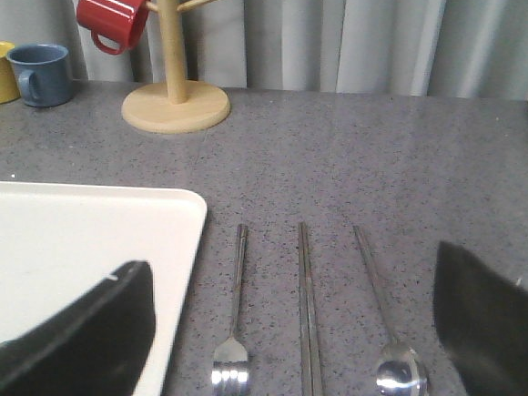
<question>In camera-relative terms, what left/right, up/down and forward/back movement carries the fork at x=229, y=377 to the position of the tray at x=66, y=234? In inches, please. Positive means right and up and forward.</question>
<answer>[-6.6, 3.2, 4.3]</answer>
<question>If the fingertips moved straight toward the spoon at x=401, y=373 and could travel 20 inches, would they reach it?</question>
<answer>Yes</answer>
